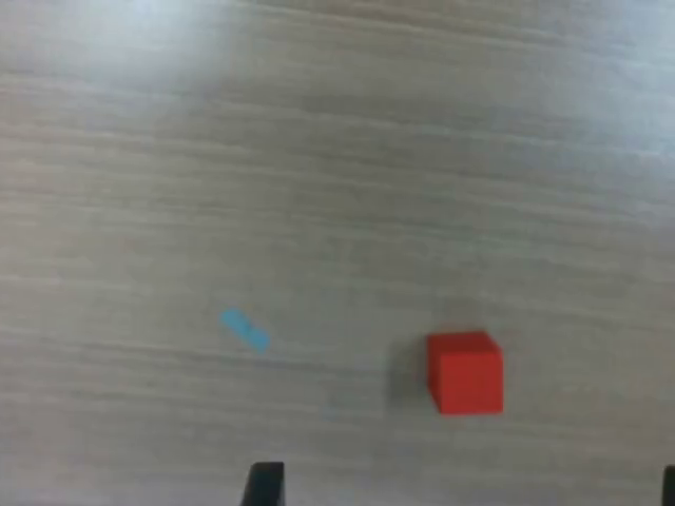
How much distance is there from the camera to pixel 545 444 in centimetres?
29.0

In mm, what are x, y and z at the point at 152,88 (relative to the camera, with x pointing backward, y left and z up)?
(-252, 72, 65)

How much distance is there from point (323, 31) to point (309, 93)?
24 mm

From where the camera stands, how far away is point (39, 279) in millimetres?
263

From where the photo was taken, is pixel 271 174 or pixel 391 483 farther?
pixel 391 483

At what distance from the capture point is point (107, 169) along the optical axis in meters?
0.257

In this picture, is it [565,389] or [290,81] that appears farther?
[565,389]

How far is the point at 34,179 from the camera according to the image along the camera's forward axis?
256 millimetres

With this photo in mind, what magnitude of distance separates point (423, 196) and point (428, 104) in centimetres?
3.7

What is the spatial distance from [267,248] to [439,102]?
0.091 meters

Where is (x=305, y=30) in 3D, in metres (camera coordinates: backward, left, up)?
(-0.252, 0.012, 0.088)

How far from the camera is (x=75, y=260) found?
0.263m

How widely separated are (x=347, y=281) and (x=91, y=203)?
108 mm

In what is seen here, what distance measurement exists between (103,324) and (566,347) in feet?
0.646

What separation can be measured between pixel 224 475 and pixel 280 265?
0.318 feet

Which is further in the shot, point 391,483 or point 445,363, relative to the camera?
point 391,483

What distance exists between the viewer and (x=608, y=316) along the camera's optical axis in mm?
281

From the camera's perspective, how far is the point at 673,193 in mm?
272

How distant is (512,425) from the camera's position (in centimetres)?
28.7

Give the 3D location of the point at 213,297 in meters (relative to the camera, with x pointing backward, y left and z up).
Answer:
(-0.269, 0.051, -0.018)

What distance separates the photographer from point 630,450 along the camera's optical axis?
0.961 ft
